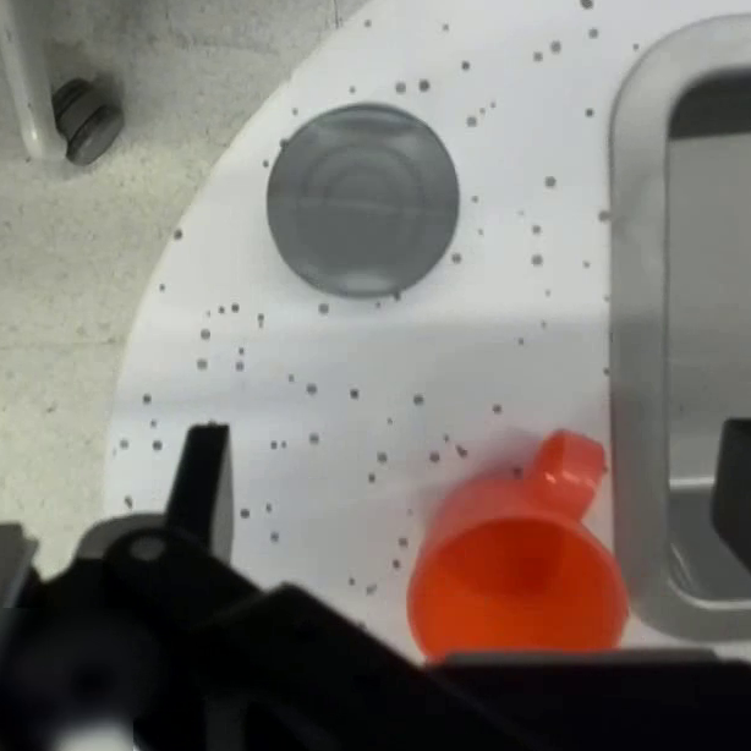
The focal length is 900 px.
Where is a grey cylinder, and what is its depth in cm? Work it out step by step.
Position in the image: (363, 199)
Endpoints: (266, 200), (459, 200)
Span in the image = 459 - 266 = 193 px
True span ~ 5.4 cm
Depth = focal length * true span / span in the image = 900 * 5.4 / 193 = 25.2 cm
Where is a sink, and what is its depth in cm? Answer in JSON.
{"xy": [640, 341], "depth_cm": 25.4}
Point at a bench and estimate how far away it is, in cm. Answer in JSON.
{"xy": [426, 341], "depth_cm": 26.6}
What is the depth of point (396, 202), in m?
0.25
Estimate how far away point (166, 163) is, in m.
0.82
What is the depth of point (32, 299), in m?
0.86
